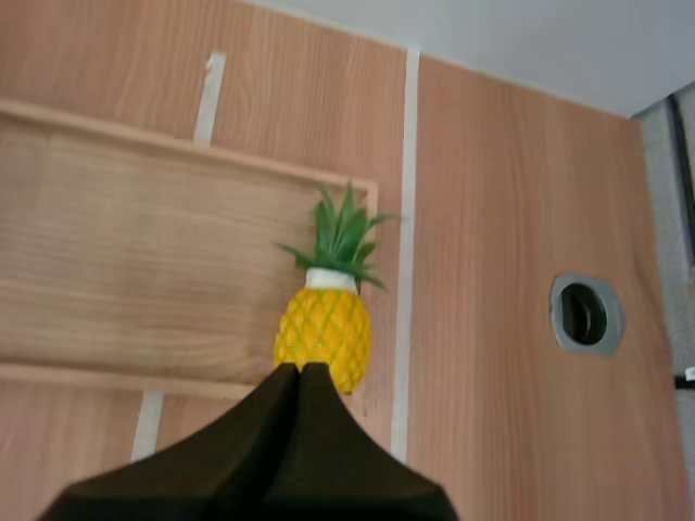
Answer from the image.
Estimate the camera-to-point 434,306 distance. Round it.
The camera is 13 inches from point 434,306.
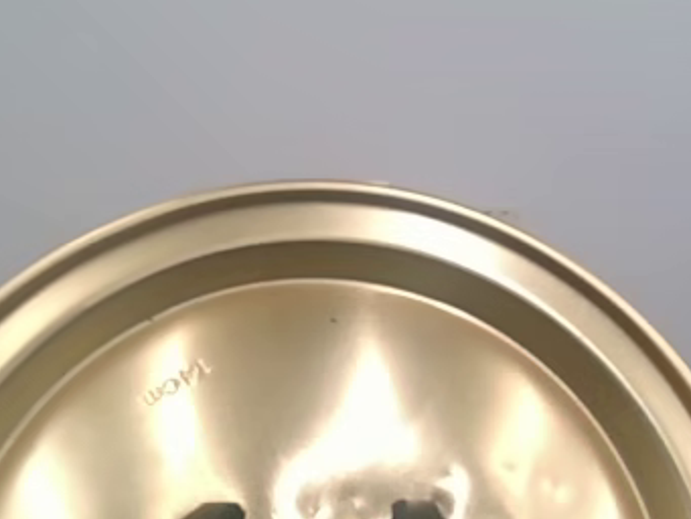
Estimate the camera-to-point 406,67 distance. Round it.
The camera is 14 inches from point 406,67.
